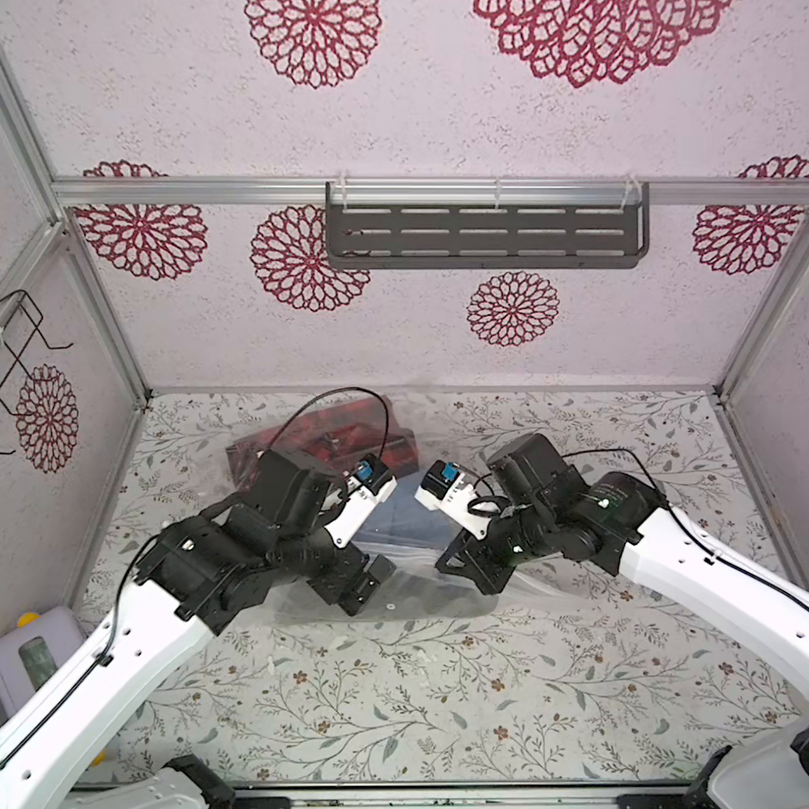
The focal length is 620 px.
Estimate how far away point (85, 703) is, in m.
0.416
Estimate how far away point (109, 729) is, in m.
0.440
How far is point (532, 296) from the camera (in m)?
1.129
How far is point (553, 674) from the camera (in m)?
0.883
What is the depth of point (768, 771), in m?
0.562
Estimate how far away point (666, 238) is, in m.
1.032
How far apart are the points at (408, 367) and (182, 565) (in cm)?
83.7
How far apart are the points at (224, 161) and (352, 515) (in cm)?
62.1
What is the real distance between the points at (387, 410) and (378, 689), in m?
0.516
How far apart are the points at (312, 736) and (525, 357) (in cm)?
78.8
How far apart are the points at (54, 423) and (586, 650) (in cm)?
89.6
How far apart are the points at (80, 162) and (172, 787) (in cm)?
86.0
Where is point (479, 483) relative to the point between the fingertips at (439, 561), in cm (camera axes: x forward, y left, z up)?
-8.6, -3.9, 10.1
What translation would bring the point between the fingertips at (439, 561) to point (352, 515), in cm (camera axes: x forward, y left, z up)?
-14.1, 9.4, 7.2
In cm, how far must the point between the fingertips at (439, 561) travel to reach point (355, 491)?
20.1
